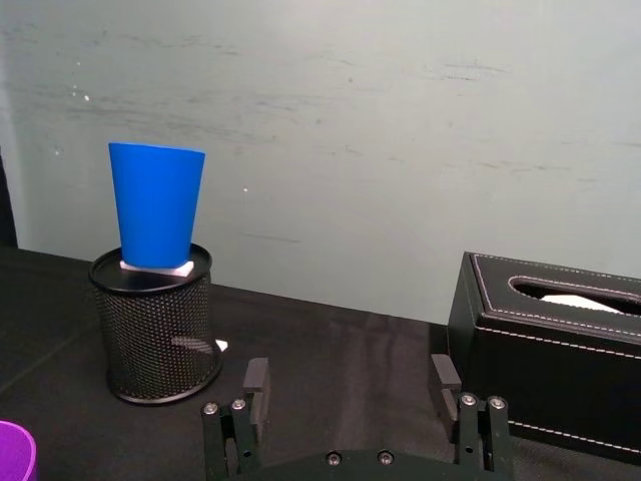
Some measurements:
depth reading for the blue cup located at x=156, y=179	25 centimeters.
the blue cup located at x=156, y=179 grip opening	5 centimeters.
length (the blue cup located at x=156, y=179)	8 centimeters.
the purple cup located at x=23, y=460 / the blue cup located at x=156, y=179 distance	16 centimeters.
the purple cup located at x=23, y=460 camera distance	16 centimeters.
